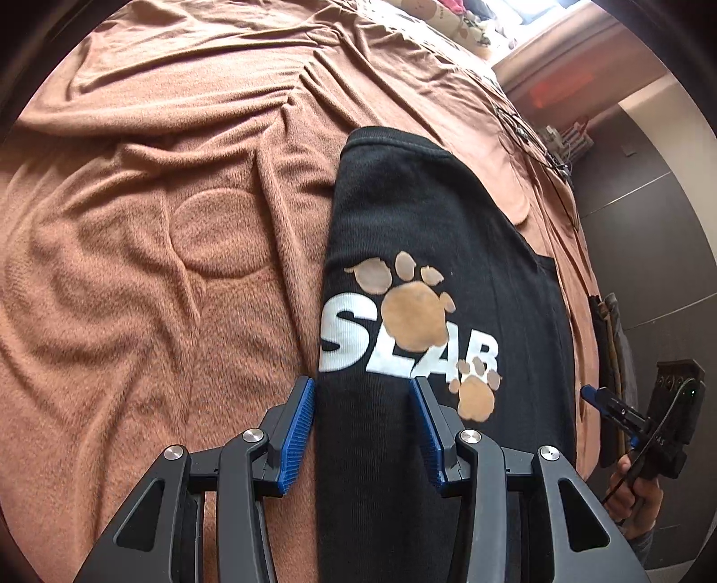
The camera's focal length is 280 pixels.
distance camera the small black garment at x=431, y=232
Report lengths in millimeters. 153 millimeters.
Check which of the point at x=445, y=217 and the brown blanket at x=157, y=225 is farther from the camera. The point at x=445, y=217.
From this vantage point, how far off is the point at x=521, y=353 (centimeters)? 18.0 centimeters.
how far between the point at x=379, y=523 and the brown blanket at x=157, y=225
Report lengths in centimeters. 16.1 centimeters.
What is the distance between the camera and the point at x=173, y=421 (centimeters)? 8.0 centimeters.
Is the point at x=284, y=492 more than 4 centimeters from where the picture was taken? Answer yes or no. Yes.
